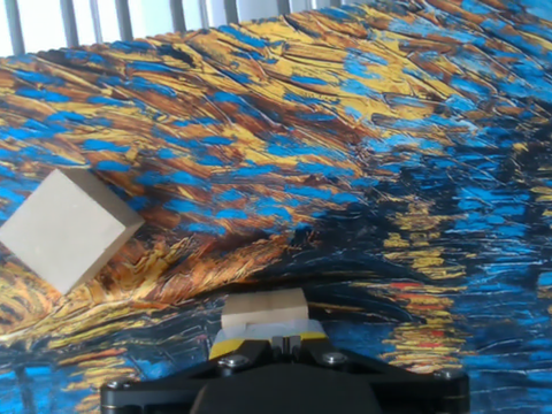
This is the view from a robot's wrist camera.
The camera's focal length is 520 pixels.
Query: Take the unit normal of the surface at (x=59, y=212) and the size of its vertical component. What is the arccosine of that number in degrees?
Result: 0
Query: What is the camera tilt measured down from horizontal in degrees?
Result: 87
